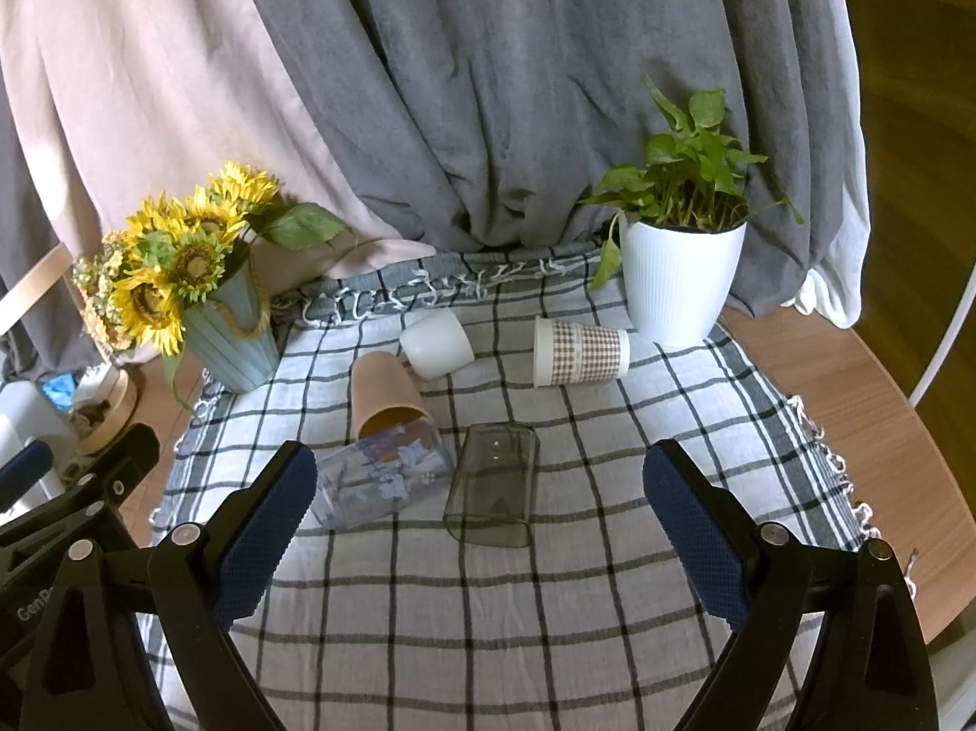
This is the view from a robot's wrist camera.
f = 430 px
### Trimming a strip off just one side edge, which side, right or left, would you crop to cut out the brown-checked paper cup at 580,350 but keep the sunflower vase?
right

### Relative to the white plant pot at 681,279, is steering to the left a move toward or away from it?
away from

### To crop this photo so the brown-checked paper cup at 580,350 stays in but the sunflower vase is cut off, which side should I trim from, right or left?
left

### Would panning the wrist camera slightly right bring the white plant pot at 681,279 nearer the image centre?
yes

